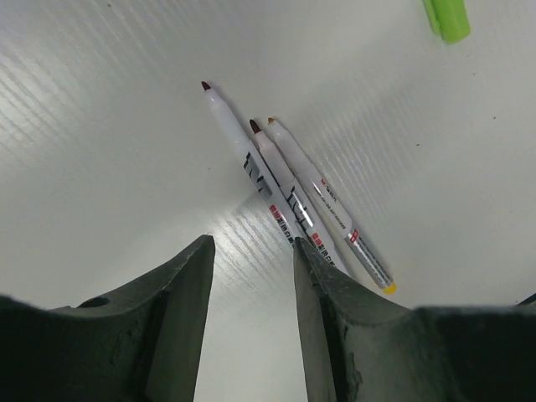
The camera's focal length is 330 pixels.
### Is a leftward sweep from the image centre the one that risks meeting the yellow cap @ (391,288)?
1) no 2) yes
1

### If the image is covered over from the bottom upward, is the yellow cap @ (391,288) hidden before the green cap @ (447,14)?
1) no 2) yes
2

